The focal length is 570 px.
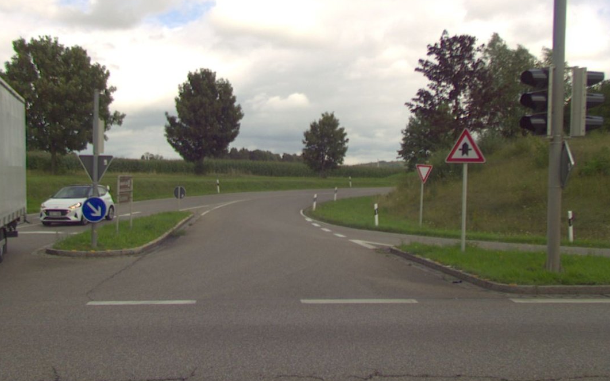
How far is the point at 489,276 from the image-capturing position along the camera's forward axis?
31.7ft

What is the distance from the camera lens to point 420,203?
30501mm

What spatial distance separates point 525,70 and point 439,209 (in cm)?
1992

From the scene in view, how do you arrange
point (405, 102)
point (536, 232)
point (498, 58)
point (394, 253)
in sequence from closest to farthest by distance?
1. point (394, 253)
2. point (536, 232)
3. point (405, 102)
4. point (498, 58)

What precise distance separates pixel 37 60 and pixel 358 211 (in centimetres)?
2566

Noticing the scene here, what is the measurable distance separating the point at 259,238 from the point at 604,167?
53.4 ft

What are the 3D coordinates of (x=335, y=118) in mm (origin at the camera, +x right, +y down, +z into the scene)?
(3760, -8934, 73236)

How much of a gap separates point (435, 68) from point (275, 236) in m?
20.5

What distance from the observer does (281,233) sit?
805 inches

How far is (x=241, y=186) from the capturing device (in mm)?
52584

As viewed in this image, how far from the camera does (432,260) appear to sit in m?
12.6

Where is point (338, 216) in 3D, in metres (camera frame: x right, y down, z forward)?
(1.80, 1.38, 32.21)

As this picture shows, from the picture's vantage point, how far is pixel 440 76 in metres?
37.7

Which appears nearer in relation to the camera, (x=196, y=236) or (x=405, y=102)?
(x=196, y=236)

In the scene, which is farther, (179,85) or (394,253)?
(179,85)

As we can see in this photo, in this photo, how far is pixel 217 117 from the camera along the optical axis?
57150 mm

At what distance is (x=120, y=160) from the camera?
66601mm

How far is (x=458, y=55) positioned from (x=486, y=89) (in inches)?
114

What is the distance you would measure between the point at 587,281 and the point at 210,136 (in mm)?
49441

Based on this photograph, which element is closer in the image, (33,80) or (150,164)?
(33,80)

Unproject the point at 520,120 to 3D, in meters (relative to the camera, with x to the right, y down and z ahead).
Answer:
(15.61, -5.04, 43.45)

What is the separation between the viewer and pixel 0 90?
10.6 meters

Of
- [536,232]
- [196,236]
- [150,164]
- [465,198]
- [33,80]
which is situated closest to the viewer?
[196,236]
